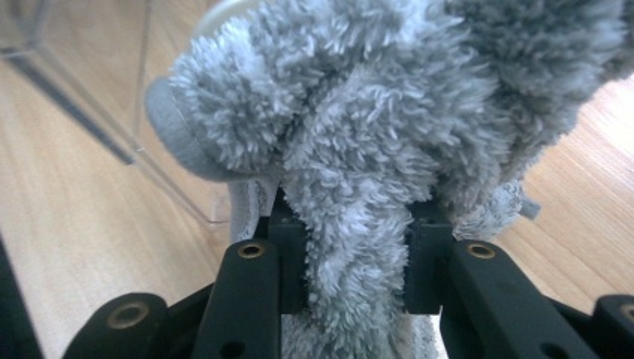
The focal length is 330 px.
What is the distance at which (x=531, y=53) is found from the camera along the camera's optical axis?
2.45 inches

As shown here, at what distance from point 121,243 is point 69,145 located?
0.08 m

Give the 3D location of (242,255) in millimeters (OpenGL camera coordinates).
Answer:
(-16, -17, -71)

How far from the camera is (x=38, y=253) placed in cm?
17.1

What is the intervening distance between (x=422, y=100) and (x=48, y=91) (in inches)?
10.26

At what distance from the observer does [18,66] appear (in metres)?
0.23

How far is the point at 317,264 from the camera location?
0.08 meters

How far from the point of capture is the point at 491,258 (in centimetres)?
6.9

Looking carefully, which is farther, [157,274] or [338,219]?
[157,274]

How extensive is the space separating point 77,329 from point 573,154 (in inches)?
11.34

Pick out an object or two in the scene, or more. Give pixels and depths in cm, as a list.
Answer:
- fluffy grey cloth (374, 126): 7.0 cm

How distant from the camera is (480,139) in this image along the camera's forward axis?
0.229 ft

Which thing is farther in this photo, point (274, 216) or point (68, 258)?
point (68, 258)

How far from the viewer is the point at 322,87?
73 mm

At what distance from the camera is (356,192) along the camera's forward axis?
74 mm

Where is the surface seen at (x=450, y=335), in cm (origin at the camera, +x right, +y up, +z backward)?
(3.0, -3.5, -7.1)

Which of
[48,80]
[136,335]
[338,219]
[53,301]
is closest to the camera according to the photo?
[136,335]
